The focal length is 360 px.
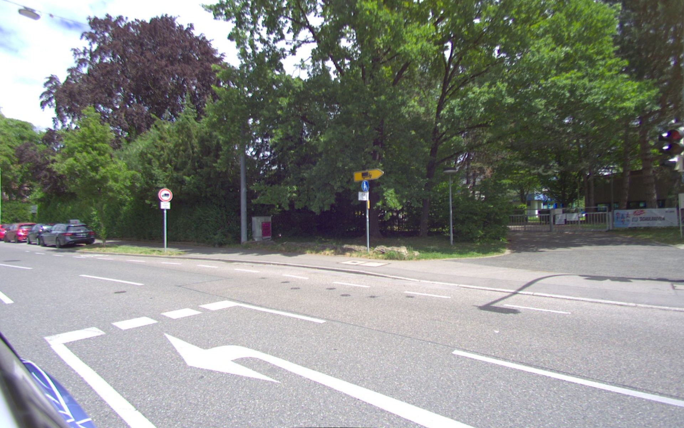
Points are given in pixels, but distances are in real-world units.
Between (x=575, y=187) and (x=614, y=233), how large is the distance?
17.5 meters

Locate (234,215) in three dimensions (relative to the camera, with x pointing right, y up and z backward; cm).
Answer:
(-549, -14, -1910)

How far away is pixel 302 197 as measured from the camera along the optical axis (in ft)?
67.2

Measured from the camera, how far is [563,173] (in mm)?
35412

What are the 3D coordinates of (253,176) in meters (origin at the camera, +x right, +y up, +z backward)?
(-4.77, 2.01, -20.24)

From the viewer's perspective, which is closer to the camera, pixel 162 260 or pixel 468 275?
pixel 468 275

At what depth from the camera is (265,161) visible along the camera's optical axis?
72.6 ft

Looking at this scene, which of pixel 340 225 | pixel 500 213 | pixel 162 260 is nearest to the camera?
pixel 162 260

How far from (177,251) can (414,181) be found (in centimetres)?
1198

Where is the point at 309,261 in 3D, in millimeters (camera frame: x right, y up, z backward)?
(-949, -1651, -12500)

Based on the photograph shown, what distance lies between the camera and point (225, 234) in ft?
60.8

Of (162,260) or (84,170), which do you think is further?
(84,170)

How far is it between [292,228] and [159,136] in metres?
8.86

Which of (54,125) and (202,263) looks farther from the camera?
(54,125)

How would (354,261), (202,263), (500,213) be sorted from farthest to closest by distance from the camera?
(500,213) > (202,263) > (354,261)

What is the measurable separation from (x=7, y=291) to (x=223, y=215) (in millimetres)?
11161

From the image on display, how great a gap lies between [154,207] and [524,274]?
21.8m

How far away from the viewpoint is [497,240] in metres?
17.6

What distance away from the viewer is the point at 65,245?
69.6 ft

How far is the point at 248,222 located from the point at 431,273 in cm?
1241

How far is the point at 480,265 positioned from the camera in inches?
427

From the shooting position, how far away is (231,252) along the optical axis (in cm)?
1622

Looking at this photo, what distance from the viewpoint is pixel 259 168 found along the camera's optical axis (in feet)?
64.6
